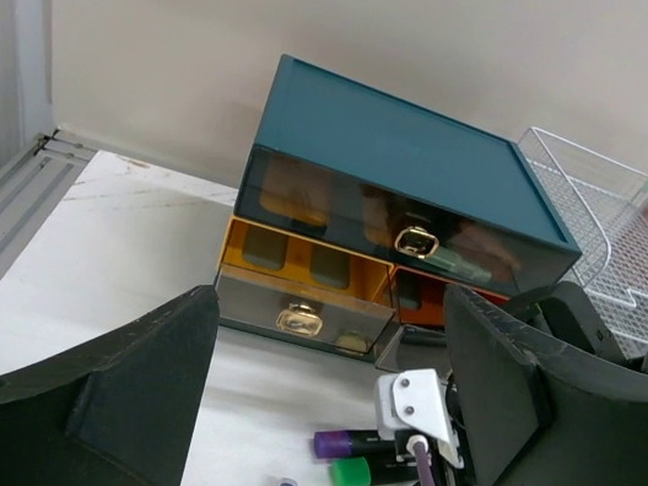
The spot at <562, 25> is at a depth of 60.5 cm.
Of the spot at <97, 425> and the spot at <189, 16>, the more remote from the camera is the spot at <189, 16>.
The direct distance between the spot at <562, 25> and the spot at <358, 162> works out to 39.1 cm.
The straight-line distance between the spot at <189, 16> and the spot at <63, 453> is 64.7 cm.
Comparing how far the spot at <358, 162> and the spot at <113, 322> are from the camera, the farther is the spot at <113, 322>.
